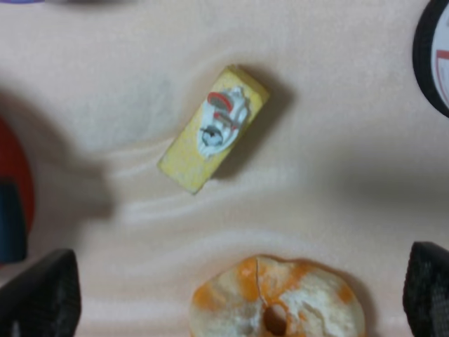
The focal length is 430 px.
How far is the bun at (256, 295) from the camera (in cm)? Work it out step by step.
Physical size ≈ 9.6 cm
Edges: (192, 295), (356, 295)
Size in pixels = 356 - 192 = 164 px
Depth = focal length × physical size / size in pixels = 430 × 9.6 / 164 = 25.2 cm
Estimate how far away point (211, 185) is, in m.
0.256
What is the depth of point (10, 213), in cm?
21.8
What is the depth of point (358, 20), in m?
0.219
